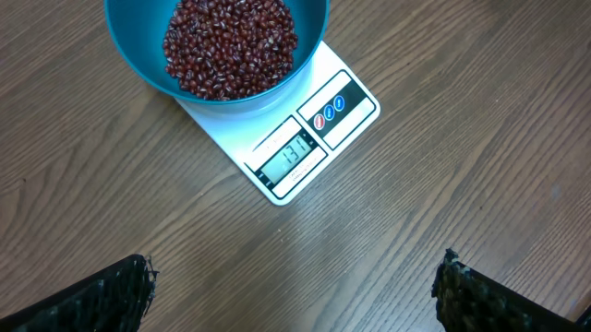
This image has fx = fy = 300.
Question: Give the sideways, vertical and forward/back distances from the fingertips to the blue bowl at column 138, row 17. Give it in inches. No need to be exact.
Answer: 5 to the left / 3 up / 8 forward

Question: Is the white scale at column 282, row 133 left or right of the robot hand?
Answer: left

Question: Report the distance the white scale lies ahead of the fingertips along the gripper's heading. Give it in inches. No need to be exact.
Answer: 8

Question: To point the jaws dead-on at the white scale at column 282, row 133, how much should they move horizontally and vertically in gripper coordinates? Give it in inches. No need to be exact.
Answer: 1 to the left / 1 down

